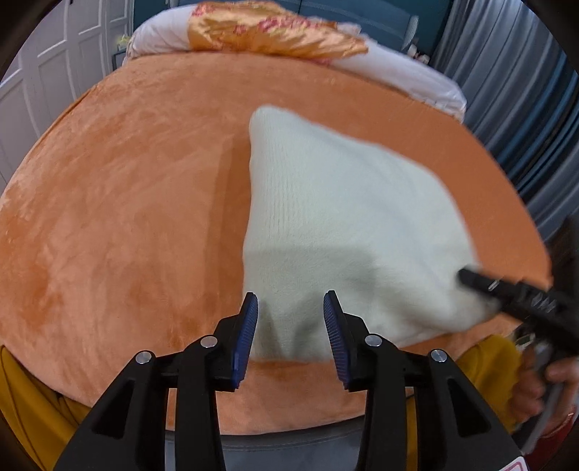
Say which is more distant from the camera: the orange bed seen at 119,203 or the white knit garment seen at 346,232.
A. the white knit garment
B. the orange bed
B
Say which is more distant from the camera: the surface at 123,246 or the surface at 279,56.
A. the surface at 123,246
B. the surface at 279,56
B
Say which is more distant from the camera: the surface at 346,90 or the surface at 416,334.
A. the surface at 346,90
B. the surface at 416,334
A
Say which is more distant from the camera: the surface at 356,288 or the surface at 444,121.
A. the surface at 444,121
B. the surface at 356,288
A
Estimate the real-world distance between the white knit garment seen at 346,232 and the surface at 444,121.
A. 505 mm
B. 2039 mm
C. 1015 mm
C
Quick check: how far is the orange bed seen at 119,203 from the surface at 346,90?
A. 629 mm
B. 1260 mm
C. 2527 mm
A
